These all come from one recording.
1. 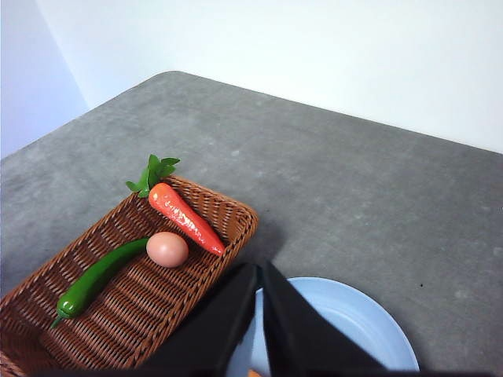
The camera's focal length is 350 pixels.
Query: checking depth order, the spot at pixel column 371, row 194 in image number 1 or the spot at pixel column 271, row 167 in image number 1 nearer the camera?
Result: The spot at pixel column 371, row 194 in image number 1.
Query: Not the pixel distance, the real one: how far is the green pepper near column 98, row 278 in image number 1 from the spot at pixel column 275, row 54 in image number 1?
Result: My estimate is 21.3 inches.
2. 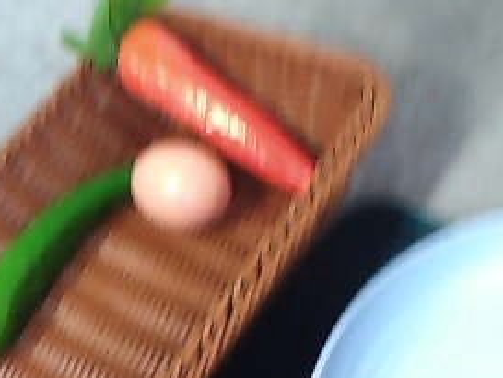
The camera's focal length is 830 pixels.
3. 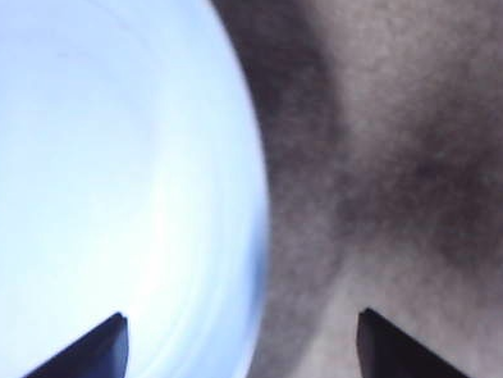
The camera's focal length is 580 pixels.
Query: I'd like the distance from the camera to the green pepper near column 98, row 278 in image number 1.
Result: Roughly 16.9 inches.
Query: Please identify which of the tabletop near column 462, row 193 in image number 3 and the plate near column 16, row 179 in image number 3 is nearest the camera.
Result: Should be the tabletop.
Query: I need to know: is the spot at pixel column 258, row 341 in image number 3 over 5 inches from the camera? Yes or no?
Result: Yes.
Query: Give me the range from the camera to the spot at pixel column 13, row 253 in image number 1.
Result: I'd say 21.3 inches.
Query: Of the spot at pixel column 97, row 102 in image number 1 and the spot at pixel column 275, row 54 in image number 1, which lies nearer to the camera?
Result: It's the spot at pixel column 275, row 54 in image number 1.
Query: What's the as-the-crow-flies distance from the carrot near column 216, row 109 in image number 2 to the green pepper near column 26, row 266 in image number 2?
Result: That's roughly 5.0 inches.
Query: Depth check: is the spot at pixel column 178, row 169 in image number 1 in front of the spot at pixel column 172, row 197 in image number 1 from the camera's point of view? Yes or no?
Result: No.
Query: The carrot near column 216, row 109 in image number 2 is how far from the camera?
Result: It's 18.1 inches away.
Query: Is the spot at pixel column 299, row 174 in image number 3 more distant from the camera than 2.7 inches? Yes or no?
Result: Yes.
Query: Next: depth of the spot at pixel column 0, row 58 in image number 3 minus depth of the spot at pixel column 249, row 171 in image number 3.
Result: Depth difference is 1.4 inches.
